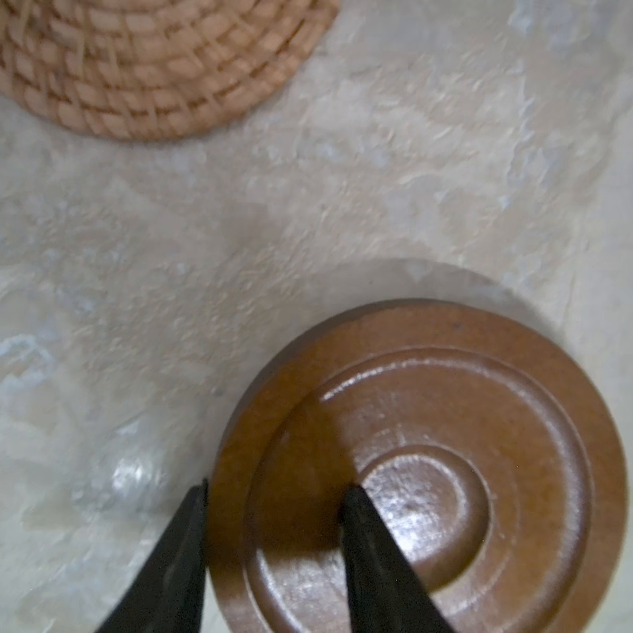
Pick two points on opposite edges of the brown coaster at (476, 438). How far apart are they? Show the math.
Real size: about 10.4 cm
Edge pixels: (214, 466), (625, 466)
Size in the image = 625 - 214 = 411 px
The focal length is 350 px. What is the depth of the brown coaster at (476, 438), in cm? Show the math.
Distance from the camera = focal length * real size / size in the image = 350 * 10.4 / 411 = 8.9 cm
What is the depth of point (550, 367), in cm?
8.8
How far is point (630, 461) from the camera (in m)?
0.102
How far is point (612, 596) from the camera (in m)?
0.108
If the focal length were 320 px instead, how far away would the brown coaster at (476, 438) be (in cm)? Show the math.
Distance from the camera = focal length * real size / size in the image = 320 * 10.4 / 411 = 8.1 cm
